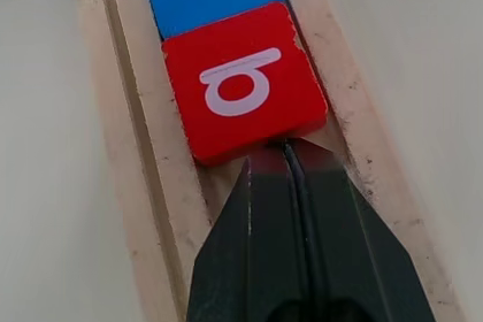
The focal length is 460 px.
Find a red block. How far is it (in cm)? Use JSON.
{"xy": [243, 81], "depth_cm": 10.0}
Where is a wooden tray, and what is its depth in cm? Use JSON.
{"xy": [171, 198], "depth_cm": 10.2}
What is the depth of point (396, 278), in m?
0.060
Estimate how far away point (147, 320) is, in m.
0.091
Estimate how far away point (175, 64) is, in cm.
10.4
